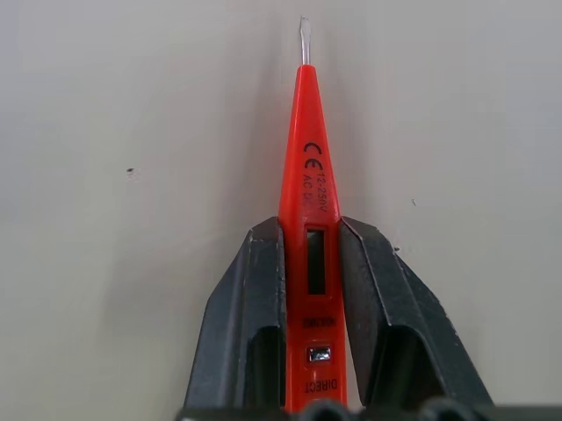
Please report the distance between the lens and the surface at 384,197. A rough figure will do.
12 cm
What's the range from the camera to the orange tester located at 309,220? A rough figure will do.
9 cm
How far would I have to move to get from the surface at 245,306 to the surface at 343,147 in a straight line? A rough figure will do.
7 cm
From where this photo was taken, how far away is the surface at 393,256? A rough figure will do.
7 cm
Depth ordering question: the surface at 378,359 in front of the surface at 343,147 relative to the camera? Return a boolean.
True
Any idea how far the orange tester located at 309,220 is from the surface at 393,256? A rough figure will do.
2 cm
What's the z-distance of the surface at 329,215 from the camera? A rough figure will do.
9 cm
